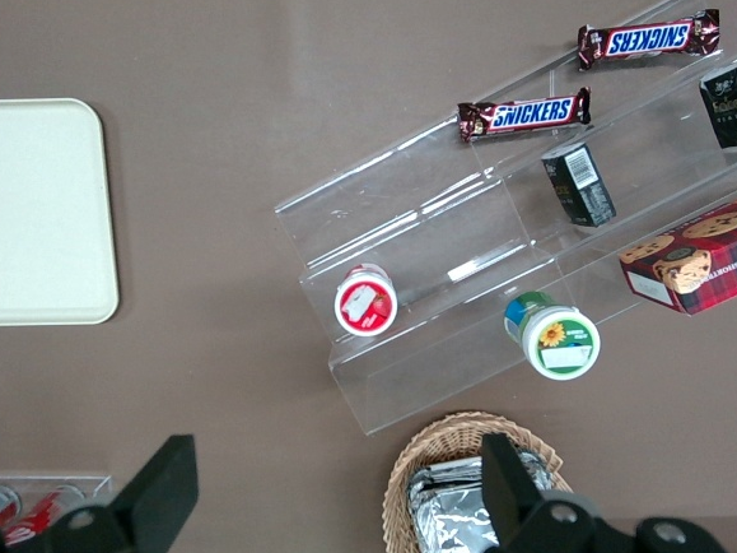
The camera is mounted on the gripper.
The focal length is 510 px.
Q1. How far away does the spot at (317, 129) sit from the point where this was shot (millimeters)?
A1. around 553 mm

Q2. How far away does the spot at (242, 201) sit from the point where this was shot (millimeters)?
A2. around 569 mm

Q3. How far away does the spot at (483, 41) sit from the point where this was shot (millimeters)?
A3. around 533 mm

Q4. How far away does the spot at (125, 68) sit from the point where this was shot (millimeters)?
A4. around 546 mm

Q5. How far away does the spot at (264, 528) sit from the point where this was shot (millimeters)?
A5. around 644 mm

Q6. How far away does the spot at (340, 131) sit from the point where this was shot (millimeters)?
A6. around 552 mm

